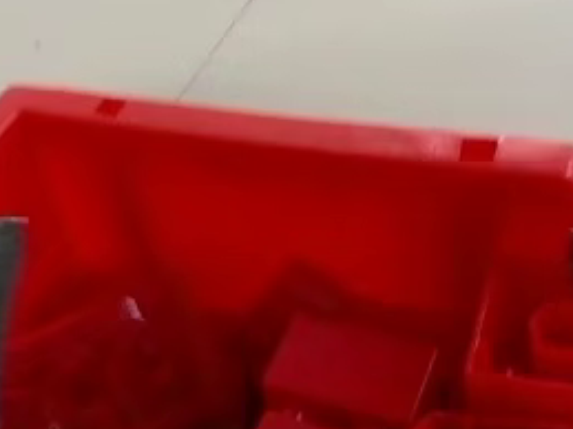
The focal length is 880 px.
distance from camera to the red bin located at [264, 164]?
Answer:
20.0 centimetres
distance from camera to point [206, 43]?
Answer:
38.4 centimetres
distance from camera to point [202, 268]?
Answer:
22.5 centimetres
distance from camera to point [85, 171]?
Answer:
22.1 centimetres
